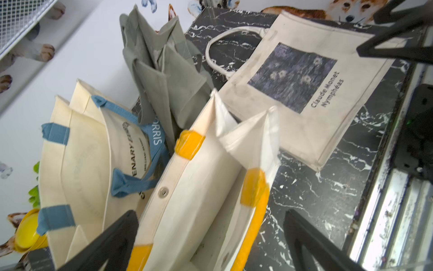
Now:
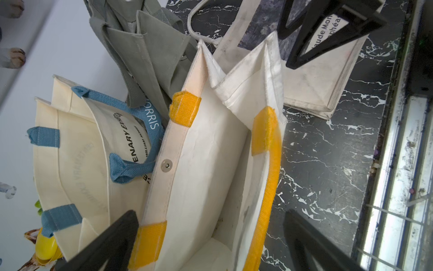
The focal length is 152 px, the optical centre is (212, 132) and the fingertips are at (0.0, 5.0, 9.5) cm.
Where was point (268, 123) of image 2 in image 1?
[258, 184]
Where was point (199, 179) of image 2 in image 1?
[190, 207]
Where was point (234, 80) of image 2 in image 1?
[236, 133]
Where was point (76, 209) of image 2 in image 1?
[70, 210]
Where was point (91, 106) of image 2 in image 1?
[104, 115]
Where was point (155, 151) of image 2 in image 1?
[153, 168]
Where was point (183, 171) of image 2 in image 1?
[176, 199]
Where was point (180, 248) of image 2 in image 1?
[159, 270]
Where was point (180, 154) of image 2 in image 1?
[177, 183]
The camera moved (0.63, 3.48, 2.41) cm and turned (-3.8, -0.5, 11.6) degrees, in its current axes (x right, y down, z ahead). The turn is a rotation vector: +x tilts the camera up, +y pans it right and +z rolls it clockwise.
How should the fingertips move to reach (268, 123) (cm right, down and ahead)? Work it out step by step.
Match in image 1: (258, 184)
Lens distortion: small, but non-square pixels can throw off triangulation
Depth by eye ≈ 13.0 cm
Right of the camera = (x - centre x) × depth / focal length = (268 - 212) × 13.0 / 152 = 4.8 cm
Down from the camera = (y - centre y) × depth / focal length = (123 - 132) × 13.0 / 152 = -0.8 cm
Offset = (right, down, depth) - fingertips = (4.8, -0.8, 13.0) - (0.0, 5.0, 9.5) = (4.8, -5.8, 3.5) cm
If I closed now, would that point be between the fingertips? no
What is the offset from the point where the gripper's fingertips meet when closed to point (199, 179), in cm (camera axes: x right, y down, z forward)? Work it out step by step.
Match in image 1: (190, 207)
Lens distortion: small, but non-square pixels can throw off triangulation
Depth by eye ≈ 21.6 cm
Right of the camera ≈ -1.7 cm
Down from the camera ≈ 6.3 cm
Offset = (right, down, depth) - fingertips = (-1.7, 6.3, 21.6) - (0.0, 5.0, 9.5) = (-1.7, 1.3, 12.1) cm
If I closed now, would that point be between the fingertips? no
